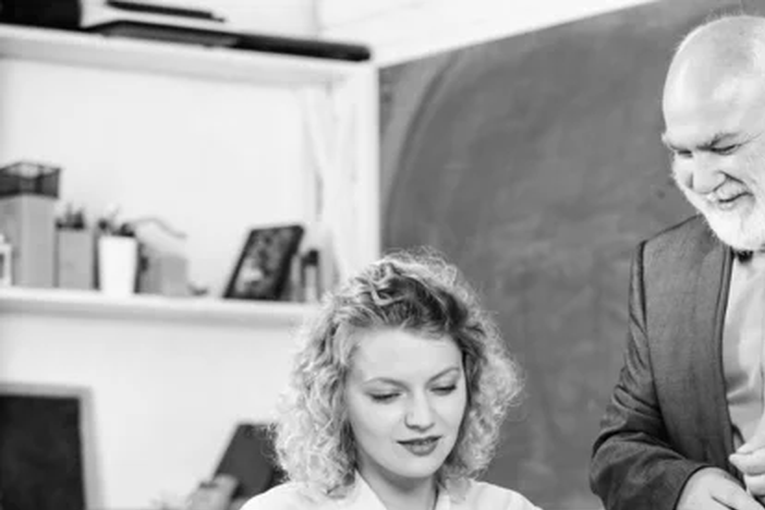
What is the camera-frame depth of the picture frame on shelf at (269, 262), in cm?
444.9
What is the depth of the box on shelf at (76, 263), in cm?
419.5
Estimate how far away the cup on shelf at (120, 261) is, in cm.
422.7
